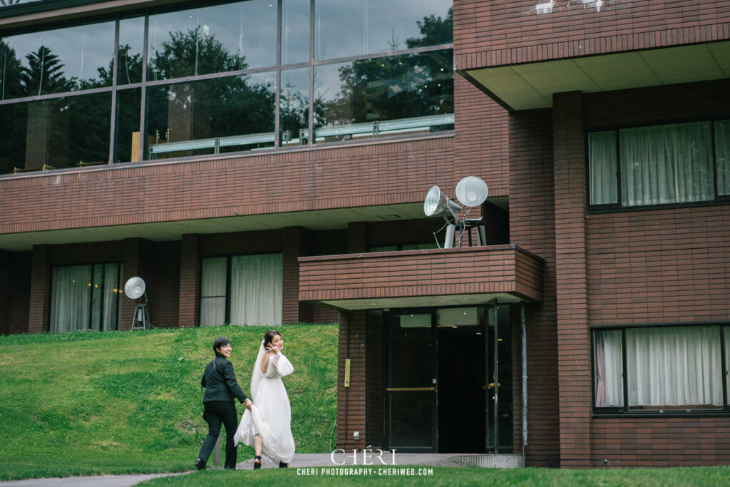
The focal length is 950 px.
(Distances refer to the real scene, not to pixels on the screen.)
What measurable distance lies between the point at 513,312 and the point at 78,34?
661 inches

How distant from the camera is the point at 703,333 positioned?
1419 cm

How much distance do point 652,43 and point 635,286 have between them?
3681mm

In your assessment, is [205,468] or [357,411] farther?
[357,411]

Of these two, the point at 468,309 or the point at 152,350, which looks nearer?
the point at 468,309

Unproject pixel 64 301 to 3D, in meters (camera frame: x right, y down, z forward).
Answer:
(-8.82, 1.69, 27.80)

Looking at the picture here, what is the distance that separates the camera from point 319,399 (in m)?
19.2

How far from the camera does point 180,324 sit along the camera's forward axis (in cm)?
2559

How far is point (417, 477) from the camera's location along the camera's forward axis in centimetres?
989

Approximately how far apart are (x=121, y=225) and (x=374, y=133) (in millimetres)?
7255

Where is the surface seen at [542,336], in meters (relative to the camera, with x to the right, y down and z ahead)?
(2.93, 1.54, 15.58)

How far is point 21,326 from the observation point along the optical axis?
2816cm

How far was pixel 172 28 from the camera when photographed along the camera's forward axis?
1013 inches

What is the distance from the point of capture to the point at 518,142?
16406mm

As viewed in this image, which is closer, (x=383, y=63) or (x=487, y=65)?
(x=487, y=65)

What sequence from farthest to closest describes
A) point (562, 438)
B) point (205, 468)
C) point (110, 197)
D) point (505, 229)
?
point (110, 197)
point (505, 229)
point (562, 438)
point (205, 468)

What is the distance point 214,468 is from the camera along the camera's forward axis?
39.3 feet

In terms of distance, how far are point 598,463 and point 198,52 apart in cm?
1605

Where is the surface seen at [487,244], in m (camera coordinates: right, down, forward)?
(2.43, 0.01, 18.86)

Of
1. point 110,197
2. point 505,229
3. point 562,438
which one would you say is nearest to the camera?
point 562,438

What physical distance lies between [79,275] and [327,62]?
10081mm

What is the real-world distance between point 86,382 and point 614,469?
11898 millimetres

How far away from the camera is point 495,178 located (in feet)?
63.8
